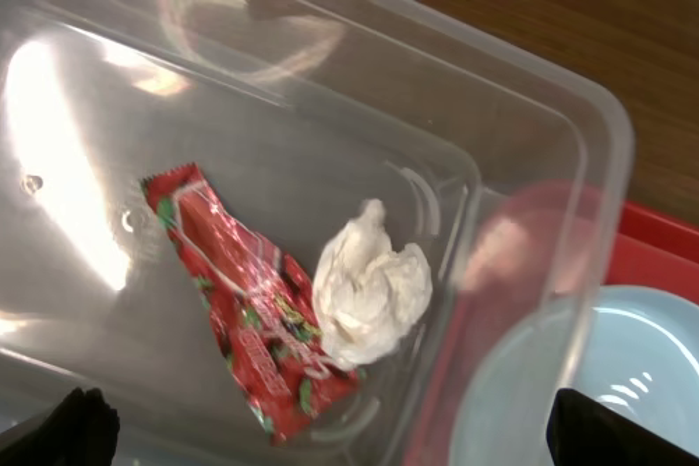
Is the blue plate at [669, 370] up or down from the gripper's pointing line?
down
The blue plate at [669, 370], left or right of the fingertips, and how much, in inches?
7.2 to the right
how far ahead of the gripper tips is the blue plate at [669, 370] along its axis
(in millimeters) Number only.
121
